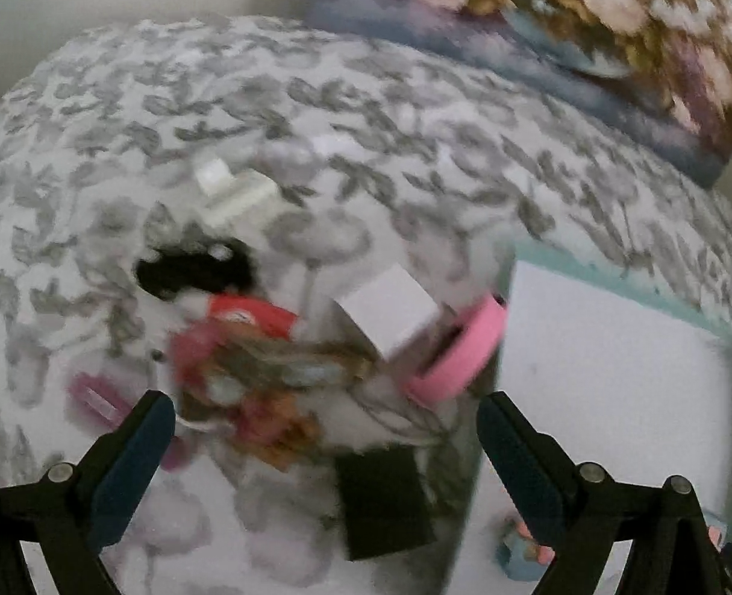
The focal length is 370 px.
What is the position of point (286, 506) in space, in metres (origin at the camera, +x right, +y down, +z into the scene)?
(-0.038, 0.107, 0.164)

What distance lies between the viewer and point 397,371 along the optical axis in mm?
202

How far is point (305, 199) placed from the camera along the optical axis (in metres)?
0.246

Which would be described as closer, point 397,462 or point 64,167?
point 397,462

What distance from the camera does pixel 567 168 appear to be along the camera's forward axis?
291 millimetres

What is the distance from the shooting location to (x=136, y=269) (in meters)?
0.183

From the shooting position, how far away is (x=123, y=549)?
136 mm

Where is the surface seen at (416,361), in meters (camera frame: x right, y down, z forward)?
(0.028, 0.036, 0.205)

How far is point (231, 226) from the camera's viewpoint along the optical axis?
0.211 metres

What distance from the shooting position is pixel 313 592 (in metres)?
0.144

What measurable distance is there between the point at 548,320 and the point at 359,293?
4.97 inches

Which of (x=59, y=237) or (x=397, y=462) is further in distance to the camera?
(x=59, y=237)

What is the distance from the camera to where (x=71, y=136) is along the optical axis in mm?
267

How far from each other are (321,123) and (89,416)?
10.91 inches

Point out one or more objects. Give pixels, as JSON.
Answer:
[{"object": "red-and-brown clutter", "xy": [253, 389]}]

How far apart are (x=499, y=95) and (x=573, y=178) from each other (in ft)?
0.397

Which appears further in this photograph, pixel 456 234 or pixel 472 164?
pixel 472 164

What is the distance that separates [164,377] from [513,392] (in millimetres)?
200
